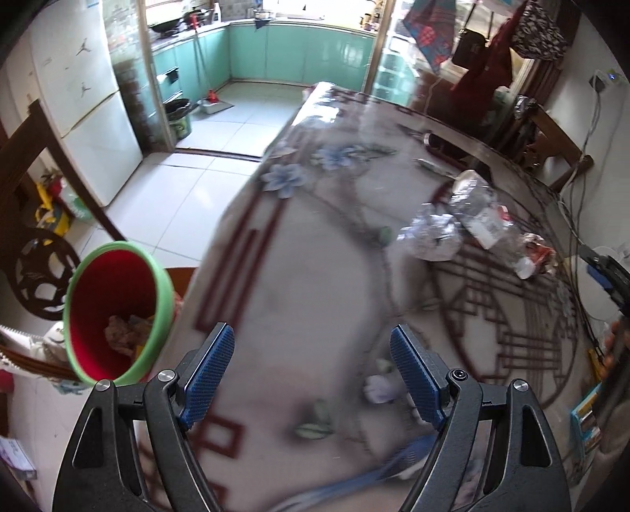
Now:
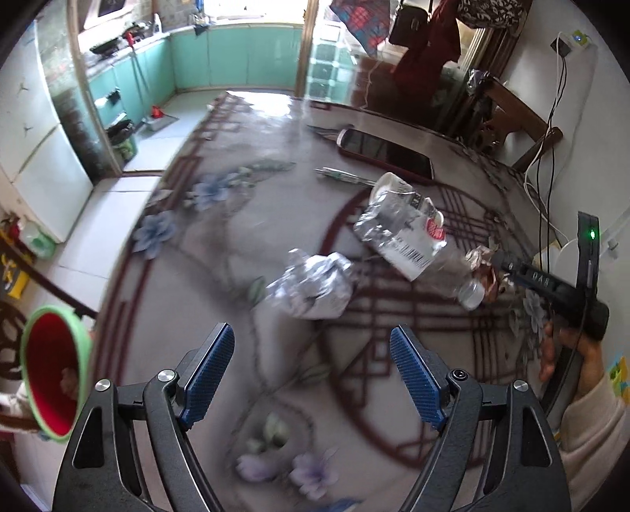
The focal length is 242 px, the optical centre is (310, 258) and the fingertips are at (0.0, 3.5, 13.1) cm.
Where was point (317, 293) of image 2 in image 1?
[441, 236]
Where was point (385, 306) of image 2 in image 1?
[470, 264]
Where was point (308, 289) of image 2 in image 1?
[435, 232]
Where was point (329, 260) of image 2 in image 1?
[444, 217]
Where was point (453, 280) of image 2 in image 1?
[510, 257]
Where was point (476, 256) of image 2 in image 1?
[530, 240]
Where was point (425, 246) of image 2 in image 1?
[499, 223]
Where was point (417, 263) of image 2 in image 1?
[493, 234]
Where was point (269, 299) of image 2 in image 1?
[399, 241]
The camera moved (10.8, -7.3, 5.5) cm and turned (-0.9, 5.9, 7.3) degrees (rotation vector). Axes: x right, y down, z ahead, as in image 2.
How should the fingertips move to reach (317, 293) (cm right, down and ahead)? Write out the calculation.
Same point in image 1: (441, 236)
Lens distortion: too large to triangulate
Estimated depth: about 19.3 cm
Right of the camera = (x - centre x) * depth / focal length = (317 - 310) * 19.3 / 242 = 0.6 cm
Down from the camera = (y - centre y) * depth / focal length = (293 - 258) * 19.3 / 242 = 2.8 cm
Offset = (right, down, depth) - fingertips = (0.6, 2.8, 19.3) - (0.0, 3.5, 13.1) = (0.6, -0.7, 6.2) cm
Would the fingertips close on that exact spot? no
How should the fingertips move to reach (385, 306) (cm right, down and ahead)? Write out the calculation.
Same point in image 1: (470, 264)
Lens distortion: too large to triangulate
Estimated depth: about 24.1 cm
Right of the camera: about 7.8 cm
Down from the camera: about 5.0 cm
Offset = (right, down, depth) - fingertips = (7.8, 5.0, 24.1) - (0.0, 3.5, 13.1) = (7.8, 1.5, 11.0) cm
Would the fingertips close on that exact spot? no
